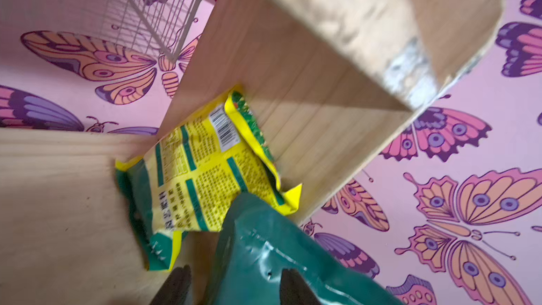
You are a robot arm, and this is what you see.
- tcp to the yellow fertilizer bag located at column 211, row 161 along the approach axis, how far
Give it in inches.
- approximately 4.1 inches
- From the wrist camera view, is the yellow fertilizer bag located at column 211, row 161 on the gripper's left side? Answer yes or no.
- yes
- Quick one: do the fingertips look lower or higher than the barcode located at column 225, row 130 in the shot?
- lower
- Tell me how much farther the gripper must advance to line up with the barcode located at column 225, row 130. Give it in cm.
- approximately 11.5 centimetres
